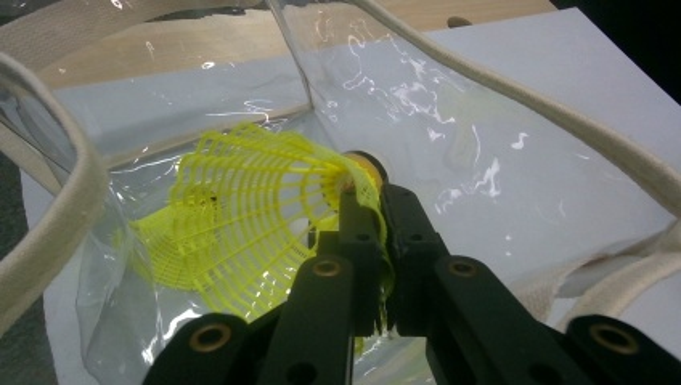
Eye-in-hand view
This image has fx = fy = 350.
Prompt: what is distance of the surface at (331,175) to the camera
I need it in inches. Format: JSON
Response: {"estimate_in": 6.9}

Prompt: what is distance of the surface at (387,270) to the camera
I need it in inches. Format: JSON
Response: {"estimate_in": 3.3}

Prompt: what is distance of the surface at (365,243) to the camera
I need it in inches. Format: JSON
Response: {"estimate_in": 3.1}

Prompt: what is distance of the surface at (526,223) to the camera
I need it in inches. Format: JSON
Response: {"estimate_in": 14.0}

Prompt: what is distance of the surface at (617,111) to the camera
I need it in inches. Format: JSON
Response: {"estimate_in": 19.3}

Prompt: what is distance of the surface at (453,77) to the camera
I need it in inches. Format: JSON
Response: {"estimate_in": 17.3}

